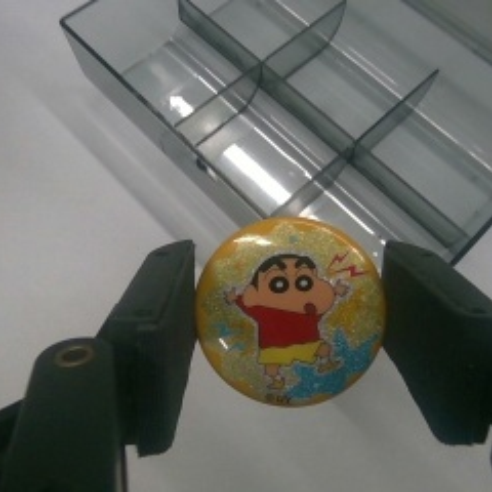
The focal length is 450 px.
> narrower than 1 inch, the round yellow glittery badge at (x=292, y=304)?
no
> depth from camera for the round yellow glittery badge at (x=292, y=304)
about 85 millimeters
